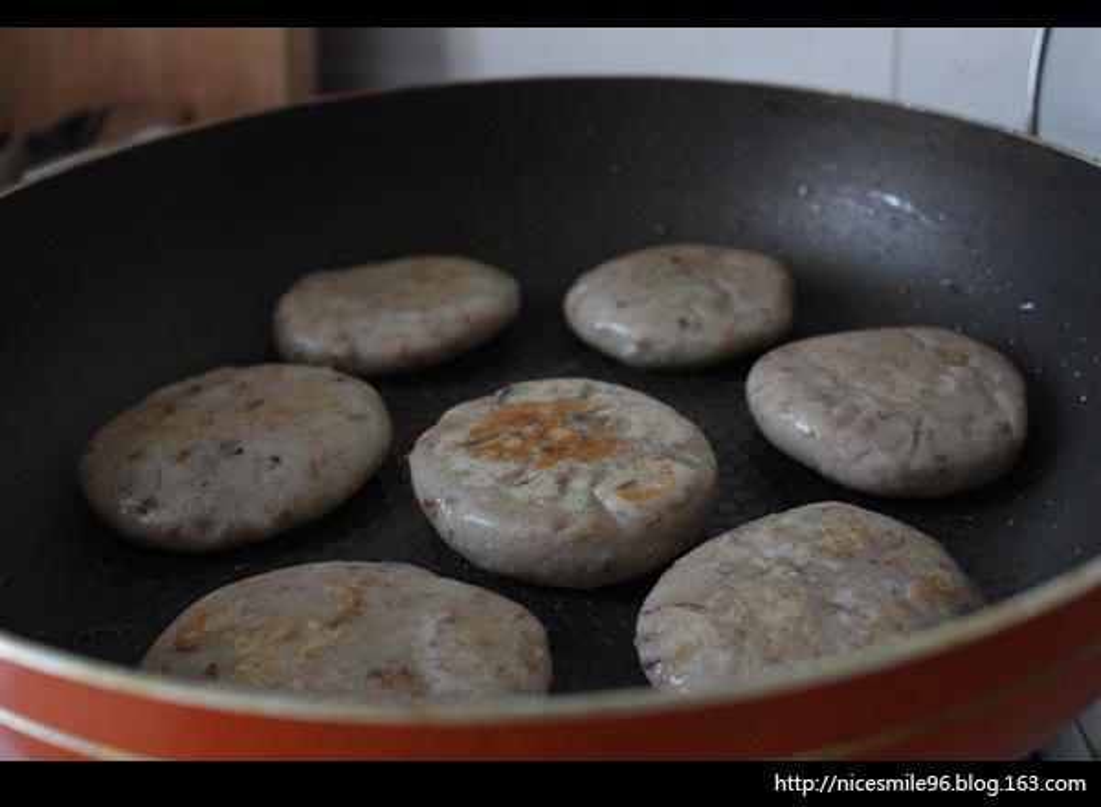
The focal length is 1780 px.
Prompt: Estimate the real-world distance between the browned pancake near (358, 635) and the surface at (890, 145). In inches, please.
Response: around 7.5in

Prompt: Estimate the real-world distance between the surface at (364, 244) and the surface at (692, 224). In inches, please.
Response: around 3.3in

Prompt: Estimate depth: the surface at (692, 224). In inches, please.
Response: around 17.9in

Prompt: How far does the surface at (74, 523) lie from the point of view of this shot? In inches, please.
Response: around 14.7in

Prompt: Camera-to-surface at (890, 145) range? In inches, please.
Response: around 17.0in

